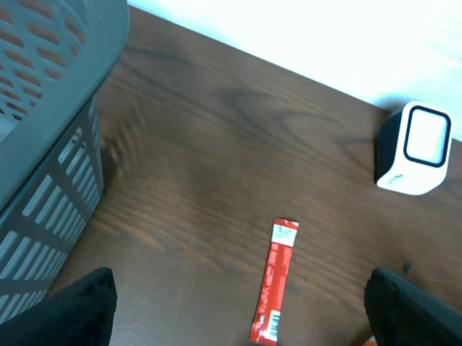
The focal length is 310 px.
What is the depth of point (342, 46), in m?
0.48
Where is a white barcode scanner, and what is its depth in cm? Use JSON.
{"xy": [414, 138], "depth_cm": 45.4}
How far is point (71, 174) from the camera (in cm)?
25.0
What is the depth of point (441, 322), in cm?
6.3
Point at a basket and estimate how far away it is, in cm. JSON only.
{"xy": [24, 53], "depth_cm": 24.7}
